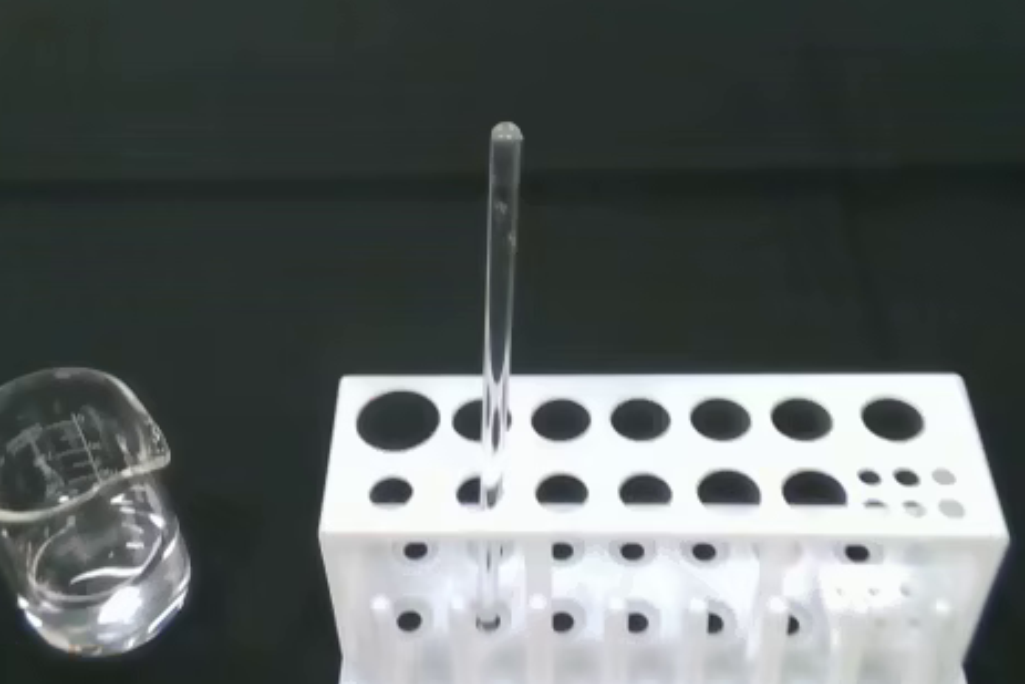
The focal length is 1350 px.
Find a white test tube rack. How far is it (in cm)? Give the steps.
Position in the image: (654, 536)
Edges: (324, 564), (999, 564)
Span in pixels = 999 - 324 = 675 px
Physical span ≈ 22.7 cm
Distance = focal length · physical span / span in pixels = 1350 · 22.7 / 675 = 45.4 cm
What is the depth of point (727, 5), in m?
0.823
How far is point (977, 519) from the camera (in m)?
0.448
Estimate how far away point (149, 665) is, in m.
0.521
